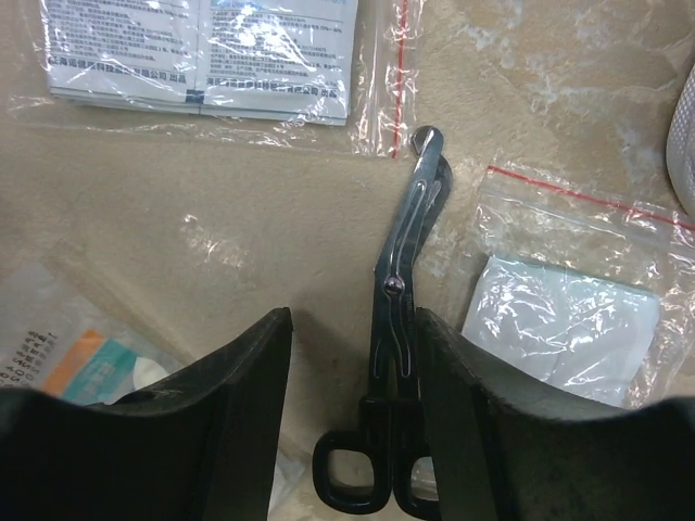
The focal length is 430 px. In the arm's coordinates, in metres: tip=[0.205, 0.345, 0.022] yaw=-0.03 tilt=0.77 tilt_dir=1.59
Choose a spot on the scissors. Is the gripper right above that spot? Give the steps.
Scissors: pixel (389, 436)
Spot straight below the gripper: (353, 313)
Offset right in the image ≈ 0.013 m
Offset up in the image ≈ -0.046 m
Image right, in the arm's axes = (cos(yaw), sin(yaw)) = (cos(-0.03), sin(-0.03)) = (1.000, -0.030)
Image up, in the arm's axes = (-sin(yaw), cos(yaw)) = (0.030, 1.000)
Move = offset right × image right + offset up × image up = 0.013 × (1.000, -0.030) + (-0.046) × (0.030, 1.000) = (0.012, -0.046) m
Target = tip + move = (0.205, 0.345) + (0.012, -0.046) = (0.217, 0.299) m
Length of the move = √(0.012² + (-0.046)²) = 0.048 m
Lined up (within 0.02 m)? 0.048 ≥ 0.02, so no
